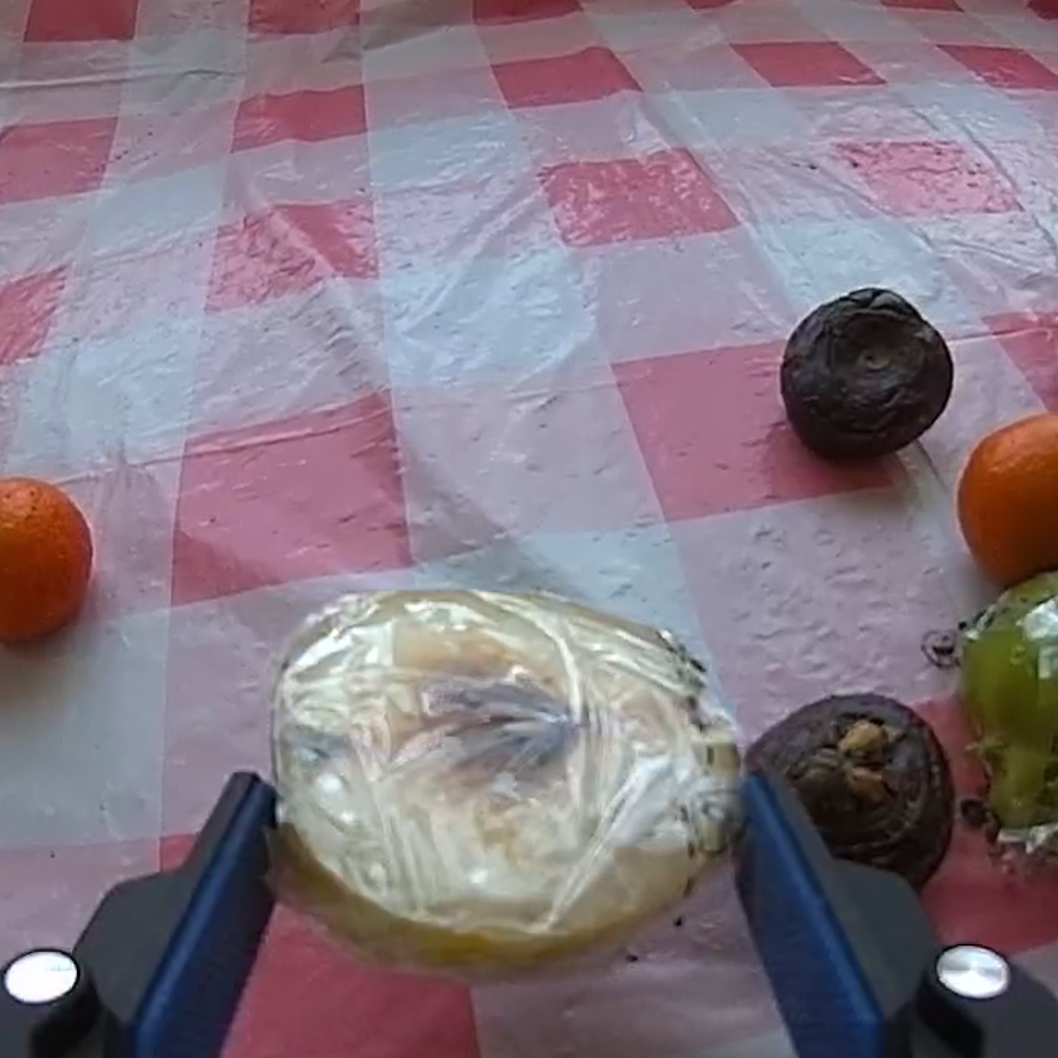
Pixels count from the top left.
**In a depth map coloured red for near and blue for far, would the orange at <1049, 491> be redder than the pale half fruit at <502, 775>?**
no

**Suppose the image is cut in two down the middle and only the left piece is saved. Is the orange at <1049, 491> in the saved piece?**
no

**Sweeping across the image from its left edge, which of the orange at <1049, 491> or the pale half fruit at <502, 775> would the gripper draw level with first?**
the pale half fruit

